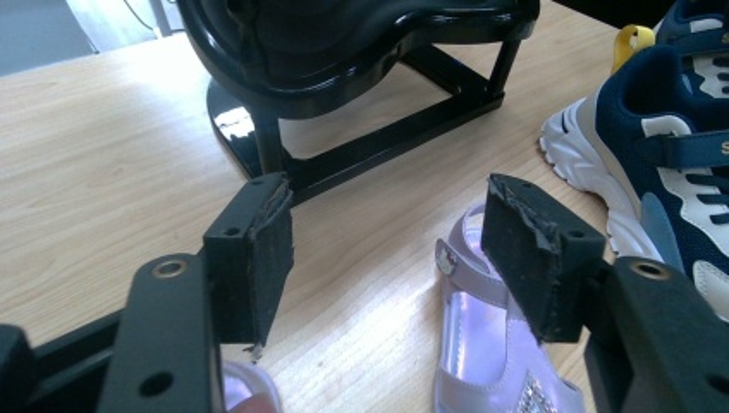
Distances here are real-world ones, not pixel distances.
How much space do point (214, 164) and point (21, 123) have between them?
0.186 meters

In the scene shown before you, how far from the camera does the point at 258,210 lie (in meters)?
0.086

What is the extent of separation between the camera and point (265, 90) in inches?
8.20

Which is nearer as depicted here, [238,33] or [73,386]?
[73,386]

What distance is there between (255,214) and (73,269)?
0.773 feet

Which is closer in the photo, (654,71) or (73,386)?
(73,386)

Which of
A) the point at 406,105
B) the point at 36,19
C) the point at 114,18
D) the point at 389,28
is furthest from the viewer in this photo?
the point at 114,18

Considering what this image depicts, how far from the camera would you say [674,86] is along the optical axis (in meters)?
0.263

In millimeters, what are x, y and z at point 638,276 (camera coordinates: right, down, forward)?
(51, 13, 69)

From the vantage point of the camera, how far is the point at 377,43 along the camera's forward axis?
236 mm

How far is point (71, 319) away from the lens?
22.4 cm

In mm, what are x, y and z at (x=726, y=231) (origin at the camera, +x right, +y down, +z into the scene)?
(218, 15, 223)

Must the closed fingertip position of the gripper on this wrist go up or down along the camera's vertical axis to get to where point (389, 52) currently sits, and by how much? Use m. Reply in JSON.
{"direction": "up", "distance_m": 0.095}

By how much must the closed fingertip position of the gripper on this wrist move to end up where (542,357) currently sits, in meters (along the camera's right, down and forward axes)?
(0.079, 0.075, 0.066)

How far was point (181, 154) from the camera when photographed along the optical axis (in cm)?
31.8

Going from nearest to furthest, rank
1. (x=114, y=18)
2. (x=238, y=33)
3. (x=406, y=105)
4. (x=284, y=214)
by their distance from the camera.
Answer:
(x=284, y=214)
(x=238, y=33)
(x=406, y=105)
(x=114, y=18)

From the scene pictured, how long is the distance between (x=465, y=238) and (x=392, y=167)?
123mm

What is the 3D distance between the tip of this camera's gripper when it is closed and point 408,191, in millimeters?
199

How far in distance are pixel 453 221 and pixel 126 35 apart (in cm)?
190.7

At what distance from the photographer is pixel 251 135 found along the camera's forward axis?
319 millimetres

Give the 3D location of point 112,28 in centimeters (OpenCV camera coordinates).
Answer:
(-113.2, -80.2, 166.2)

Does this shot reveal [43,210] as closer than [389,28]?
No

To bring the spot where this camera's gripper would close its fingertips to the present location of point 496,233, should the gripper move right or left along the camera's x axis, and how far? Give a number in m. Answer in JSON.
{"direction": "right", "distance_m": 0.035}

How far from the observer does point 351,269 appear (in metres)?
0.257

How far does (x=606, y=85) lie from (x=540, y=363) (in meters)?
0.218

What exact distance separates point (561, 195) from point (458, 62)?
19.1 centimetres

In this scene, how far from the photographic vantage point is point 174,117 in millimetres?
348
